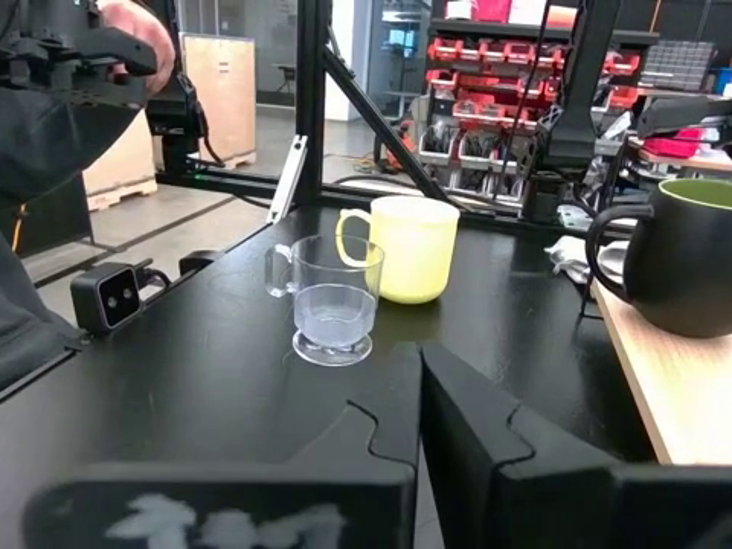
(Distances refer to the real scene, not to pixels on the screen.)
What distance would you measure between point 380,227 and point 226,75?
3.353m

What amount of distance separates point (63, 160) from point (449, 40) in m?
1.860

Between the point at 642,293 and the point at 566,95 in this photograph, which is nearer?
the point at 642,293

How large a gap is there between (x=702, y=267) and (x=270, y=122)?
12.473ft

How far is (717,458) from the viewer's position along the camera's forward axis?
257 mm

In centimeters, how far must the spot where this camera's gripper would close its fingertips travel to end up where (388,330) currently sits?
33.3

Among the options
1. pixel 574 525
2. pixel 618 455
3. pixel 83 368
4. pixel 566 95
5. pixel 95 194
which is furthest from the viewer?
pixel 95 194

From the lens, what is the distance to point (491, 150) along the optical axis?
2.043 meters

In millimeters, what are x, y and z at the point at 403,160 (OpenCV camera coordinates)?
(53, -162, 706)

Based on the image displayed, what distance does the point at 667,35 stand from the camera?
327.9 centimetres

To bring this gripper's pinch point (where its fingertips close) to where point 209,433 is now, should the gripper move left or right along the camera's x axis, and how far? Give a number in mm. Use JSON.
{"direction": "left", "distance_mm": 109}

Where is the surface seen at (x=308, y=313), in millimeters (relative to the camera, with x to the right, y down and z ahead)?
(-44, 30, 376)

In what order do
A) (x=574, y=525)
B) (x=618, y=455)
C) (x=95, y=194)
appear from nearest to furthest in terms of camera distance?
(x=574, y=525), (x=618, y=455), (x=95, y=194)

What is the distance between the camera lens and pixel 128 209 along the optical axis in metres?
2.891

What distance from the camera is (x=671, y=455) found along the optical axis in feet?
0.845

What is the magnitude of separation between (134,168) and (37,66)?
9.167 feet

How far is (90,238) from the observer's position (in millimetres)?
2392

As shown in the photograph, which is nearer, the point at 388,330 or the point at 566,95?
the point at 388,330

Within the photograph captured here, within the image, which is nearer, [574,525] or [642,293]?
[574,525]

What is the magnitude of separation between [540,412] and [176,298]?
0.333 metres

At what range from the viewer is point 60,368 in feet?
1.172

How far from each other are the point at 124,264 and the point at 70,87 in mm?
140

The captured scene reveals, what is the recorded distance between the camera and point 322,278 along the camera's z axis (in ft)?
1.189

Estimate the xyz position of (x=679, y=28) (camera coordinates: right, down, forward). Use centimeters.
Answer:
(208.9, -164.2, 325.0)

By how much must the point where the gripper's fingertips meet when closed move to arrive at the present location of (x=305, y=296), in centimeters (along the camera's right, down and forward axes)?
(-5.6, -0.2, 26.3)

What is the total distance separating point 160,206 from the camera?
2.967 metres

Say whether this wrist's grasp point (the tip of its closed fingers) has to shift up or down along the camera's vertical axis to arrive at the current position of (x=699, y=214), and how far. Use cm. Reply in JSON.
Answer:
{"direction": "up", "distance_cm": 6.0}
